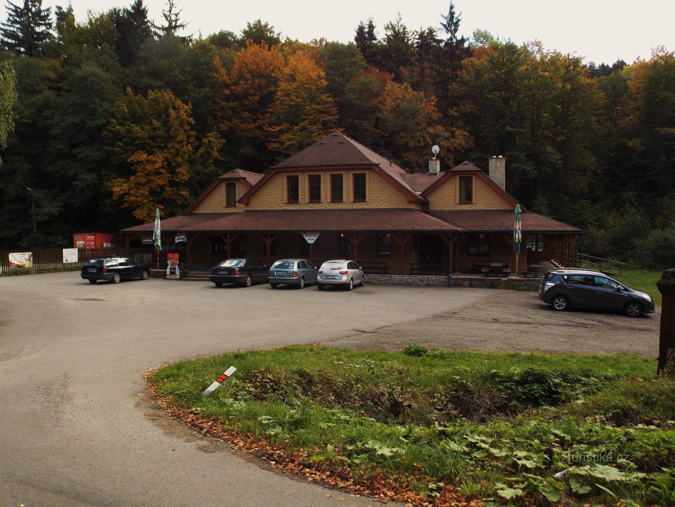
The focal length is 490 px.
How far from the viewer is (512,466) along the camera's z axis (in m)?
4.92

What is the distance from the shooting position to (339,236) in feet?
103

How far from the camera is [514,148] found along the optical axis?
44267mm

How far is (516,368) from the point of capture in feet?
29.0

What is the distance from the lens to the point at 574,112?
45.9 metres

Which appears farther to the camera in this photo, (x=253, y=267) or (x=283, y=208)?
(x=283, y=208)

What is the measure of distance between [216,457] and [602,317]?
14.9 metres

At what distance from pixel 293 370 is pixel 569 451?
488 cm

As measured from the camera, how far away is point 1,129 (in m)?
18.8

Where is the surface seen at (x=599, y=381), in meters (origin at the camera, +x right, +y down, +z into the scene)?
(4.38, 2.13, 8.17)

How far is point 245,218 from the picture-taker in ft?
104

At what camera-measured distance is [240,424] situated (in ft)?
20.6

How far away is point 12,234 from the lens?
4883 centimetres

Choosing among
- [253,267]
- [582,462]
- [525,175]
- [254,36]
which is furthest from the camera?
[254,36]

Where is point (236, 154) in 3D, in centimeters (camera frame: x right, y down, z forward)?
(-1095, -1078, 5306)

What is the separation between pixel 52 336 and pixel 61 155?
43.5 m

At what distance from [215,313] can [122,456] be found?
428 inches

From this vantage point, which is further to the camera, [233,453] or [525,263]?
[525,263]

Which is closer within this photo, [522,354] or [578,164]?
[522,354]

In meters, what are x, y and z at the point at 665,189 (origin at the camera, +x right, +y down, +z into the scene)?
(29.94, -5.83, 44.49)

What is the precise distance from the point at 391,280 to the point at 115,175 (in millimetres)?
31847

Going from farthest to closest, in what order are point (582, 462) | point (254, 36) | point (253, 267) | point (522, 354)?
point (254, 36)
point (253, 267)
point (522, 354)
point (582, 462)

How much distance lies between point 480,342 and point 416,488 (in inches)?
301
